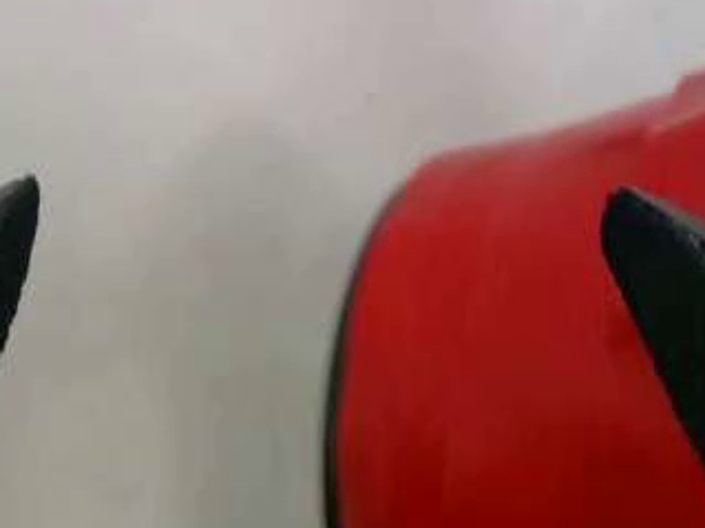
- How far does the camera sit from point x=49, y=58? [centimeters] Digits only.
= 36.5
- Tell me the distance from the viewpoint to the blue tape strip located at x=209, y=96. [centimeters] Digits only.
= No blue tape strip visible
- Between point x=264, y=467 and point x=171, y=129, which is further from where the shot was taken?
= point x=264, y=467
